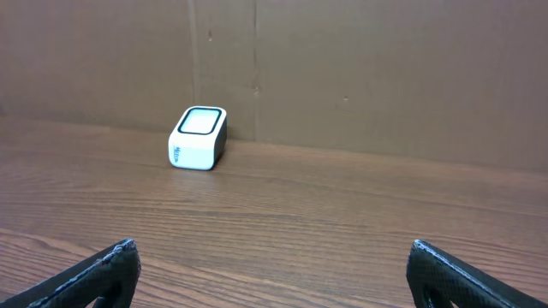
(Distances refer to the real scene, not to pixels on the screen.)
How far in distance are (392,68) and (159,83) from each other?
1.697 feet

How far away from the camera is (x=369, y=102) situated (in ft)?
1.882

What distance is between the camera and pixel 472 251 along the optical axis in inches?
13.83

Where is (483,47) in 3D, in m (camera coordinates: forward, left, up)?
(0.494, -0.381, 0.189)

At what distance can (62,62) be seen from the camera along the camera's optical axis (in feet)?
2.296

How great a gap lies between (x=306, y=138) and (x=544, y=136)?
1.499 feet

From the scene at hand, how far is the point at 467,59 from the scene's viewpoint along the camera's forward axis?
50.6 cm

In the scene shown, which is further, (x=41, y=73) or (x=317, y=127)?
(x=41, y=73)

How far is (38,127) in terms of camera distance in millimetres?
712

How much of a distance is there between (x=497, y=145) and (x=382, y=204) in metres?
0.315

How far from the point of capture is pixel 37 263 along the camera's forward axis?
318mm

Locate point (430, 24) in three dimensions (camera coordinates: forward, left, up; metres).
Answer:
(0.498, -0.287, 0.232)

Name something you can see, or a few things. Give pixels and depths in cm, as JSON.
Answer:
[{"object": "scanner", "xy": [197, 139], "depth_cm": 50.9}, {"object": "brown cardboard wall", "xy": [360, 69], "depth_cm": 55.3}]

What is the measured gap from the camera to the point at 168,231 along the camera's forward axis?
374 mm

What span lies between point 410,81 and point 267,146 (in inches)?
12.70

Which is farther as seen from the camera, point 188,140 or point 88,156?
point 88,156

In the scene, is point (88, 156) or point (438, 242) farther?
point (88, 156)

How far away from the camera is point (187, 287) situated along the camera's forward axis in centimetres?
29.6
